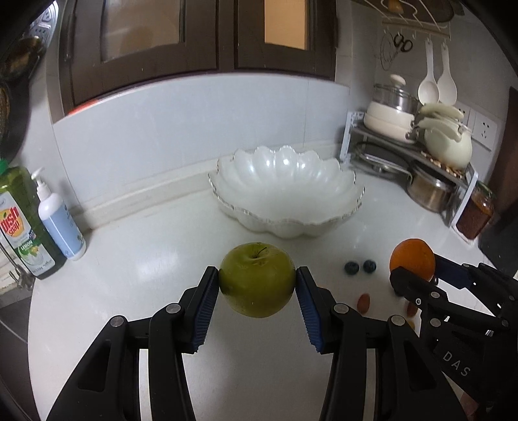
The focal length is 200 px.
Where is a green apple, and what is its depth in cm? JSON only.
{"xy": [256, 272], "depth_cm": 10.2}
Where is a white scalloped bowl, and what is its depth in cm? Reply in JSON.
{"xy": [287, 193], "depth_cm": 41.5}
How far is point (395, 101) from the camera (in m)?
0.353
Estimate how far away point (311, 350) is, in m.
0.184
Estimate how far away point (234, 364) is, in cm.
17.3
